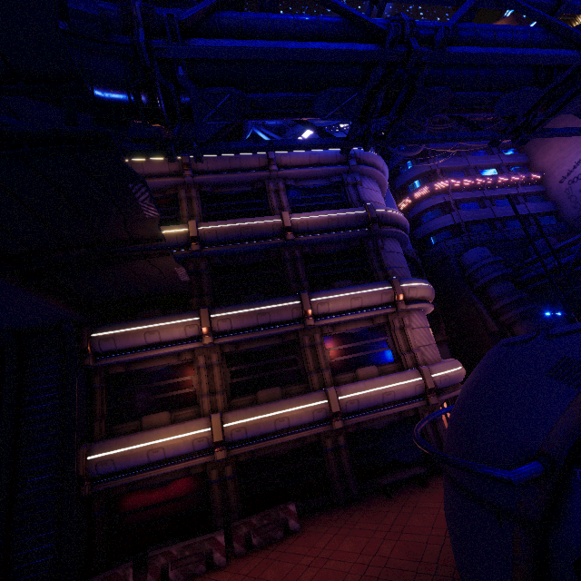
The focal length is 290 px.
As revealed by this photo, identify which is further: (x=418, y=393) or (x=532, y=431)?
(x=418, y=393)

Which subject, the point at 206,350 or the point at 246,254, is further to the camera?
the point at 246,254

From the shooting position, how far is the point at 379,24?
5.48m

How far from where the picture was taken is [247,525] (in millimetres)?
10570

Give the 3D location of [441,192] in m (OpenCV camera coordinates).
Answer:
(18.05, -11.65, 34.69)

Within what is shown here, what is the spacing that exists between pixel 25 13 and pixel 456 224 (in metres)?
37.1

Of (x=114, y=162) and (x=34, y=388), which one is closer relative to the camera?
(x=114, y=162)

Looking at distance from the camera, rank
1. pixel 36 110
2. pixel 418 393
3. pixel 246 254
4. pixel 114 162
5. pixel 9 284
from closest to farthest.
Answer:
1. pixel 114 162
2. pixel 9 284
3. pixel 418 393
4. pixel 246 254
5. pixel 36 110

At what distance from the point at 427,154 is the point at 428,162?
1.60 metres

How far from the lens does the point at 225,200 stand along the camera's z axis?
1708 centimetres

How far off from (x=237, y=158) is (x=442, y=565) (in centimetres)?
1864

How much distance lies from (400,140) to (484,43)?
2389mm

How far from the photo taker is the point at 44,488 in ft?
34.2

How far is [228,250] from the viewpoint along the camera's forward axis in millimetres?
15109

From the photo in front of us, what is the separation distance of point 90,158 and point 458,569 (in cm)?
974

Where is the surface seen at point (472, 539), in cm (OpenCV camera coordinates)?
(248, 339, 395)

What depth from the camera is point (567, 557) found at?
287 centimetres

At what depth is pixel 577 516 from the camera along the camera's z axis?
2887 millimetres

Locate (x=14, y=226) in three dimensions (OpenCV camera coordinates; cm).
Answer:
(-665, -154, 699)

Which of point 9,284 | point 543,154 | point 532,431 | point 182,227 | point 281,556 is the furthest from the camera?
point 543,154

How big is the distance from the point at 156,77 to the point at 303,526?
14660 millimetres

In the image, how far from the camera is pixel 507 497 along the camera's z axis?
349 centimetres

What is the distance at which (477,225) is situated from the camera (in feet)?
111
